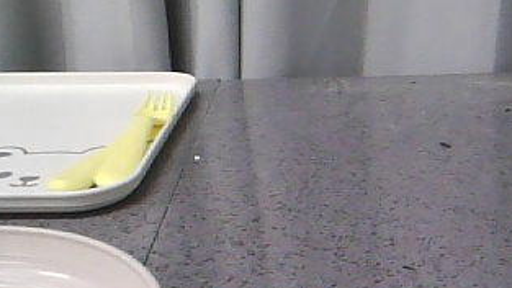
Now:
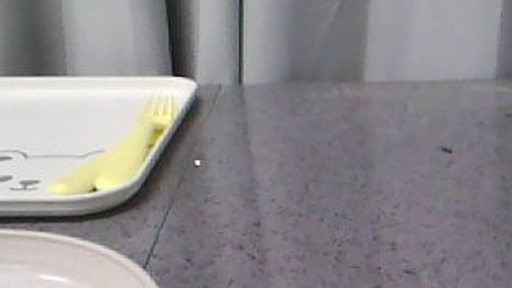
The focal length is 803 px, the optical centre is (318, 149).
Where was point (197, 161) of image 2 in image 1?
[196, 156]
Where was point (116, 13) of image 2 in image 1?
[115, 9]
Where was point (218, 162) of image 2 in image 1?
[217, 158]
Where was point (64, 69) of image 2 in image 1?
[63, 65]
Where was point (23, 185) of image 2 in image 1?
[23, 182]
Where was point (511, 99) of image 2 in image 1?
[509, 93]
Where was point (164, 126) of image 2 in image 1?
[163, 122]
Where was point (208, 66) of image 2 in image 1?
[207, 61]
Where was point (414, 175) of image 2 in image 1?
[413, 171]
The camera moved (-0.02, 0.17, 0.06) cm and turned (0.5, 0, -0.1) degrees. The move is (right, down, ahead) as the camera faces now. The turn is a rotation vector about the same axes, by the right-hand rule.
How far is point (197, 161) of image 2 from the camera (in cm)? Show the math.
In image 1: (196, 156)
Lens distortion: small
With the camera's turn undone = (196, 156) rotated by (-0.5, 0, 0.1) degrees = (196, 163)
Disparity in y = 163 − 161 = 2 px, too small to triangulate
Estimated depth ≈ 52.3 cm
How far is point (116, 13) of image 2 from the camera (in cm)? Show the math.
In image 1: (115, 9)
Lens distortion: small
With the camera's turn undone = (115, 9) rotated by (-0.5, 0, 0.1) degrees = (116, 16)
Disparity in y = 16 − 13 = 3 px, too small to triangulate
Estimated depth ≈ 69.9 cm
